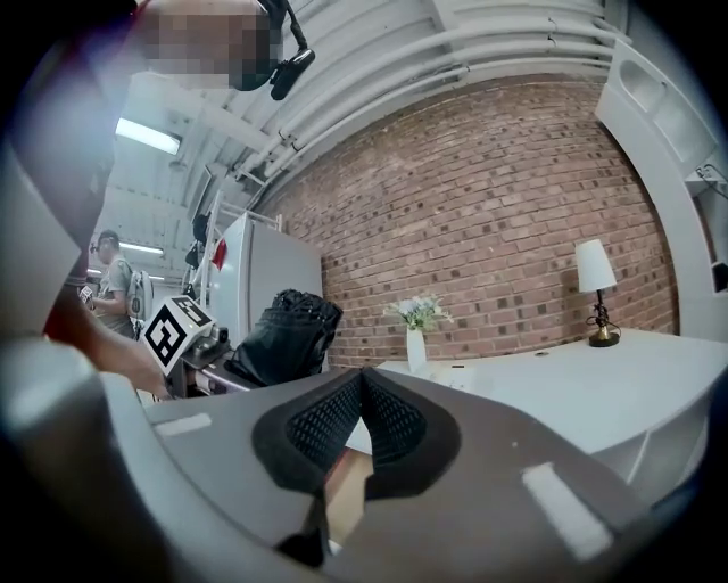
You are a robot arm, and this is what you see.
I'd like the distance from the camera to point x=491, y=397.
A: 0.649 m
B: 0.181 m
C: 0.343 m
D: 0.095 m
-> C: 0.343 m
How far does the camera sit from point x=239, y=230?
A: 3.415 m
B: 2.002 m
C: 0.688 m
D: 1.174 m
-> C: 0.688 m
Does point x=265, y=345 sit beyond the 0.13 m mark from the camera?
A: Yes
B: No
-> A: Yes
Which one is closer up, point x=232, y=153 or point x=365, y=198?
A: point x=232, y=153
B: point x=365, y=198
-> B: point x=365, y=198
